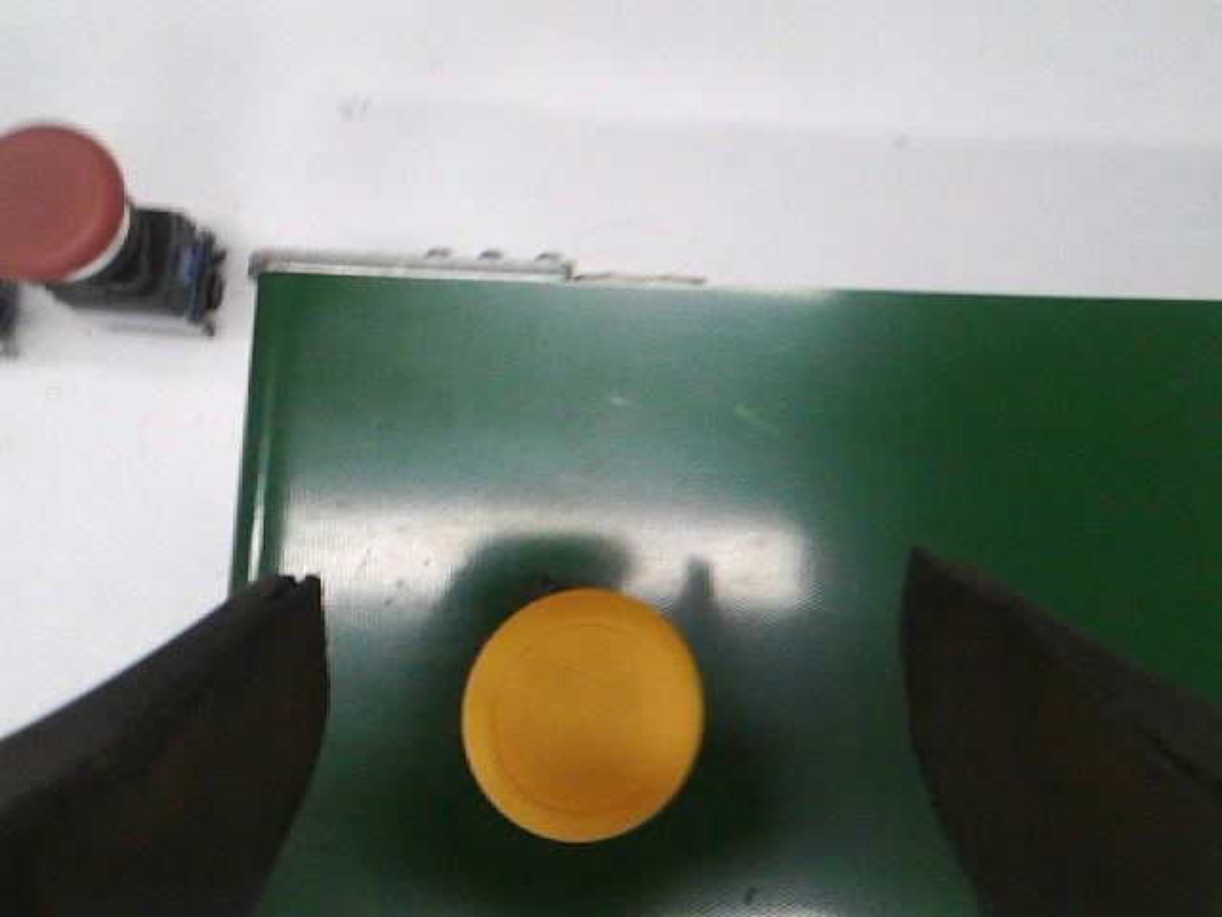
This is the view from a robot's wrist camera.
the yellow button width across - 3.8 cm
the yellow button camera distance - 14.8 cm
